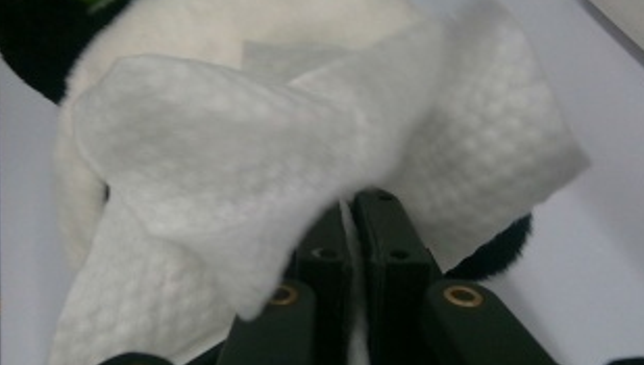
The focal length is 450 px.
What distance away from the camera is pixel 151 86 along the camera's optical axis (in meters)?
0.089

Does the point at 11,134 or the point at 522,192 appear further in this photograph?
the point at 11,134

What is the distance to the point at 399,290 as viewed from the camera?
7.5cm

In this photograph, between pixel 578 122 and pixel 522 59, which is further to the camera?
pixel 578 122

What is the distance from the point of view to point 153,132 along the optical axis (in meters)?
0.094

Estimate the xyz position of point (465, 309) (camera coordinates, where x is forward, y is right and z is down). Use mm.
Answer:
(67, 21, 18)

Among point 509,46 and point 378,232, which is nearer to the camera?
point 378,232

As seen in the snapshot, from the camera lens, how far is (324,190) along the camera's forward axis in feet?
0.344

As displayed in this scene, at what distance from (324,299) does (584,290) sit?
15.0 cm

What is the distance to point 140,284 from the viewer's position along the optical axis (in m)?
0.093

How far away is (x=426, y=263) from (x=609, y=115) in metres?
0.212

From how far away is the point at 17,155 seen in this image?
0.231 metres

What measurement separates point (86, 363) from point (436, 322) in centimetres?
7.1

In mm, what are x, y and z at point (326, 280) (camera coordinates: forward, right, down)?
(77, 1, 17)

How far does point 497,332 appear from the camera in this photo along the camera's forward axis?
0.062 meters

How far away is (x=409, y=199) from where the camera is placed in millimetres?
121

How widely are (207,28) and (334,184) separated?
0.069 meters
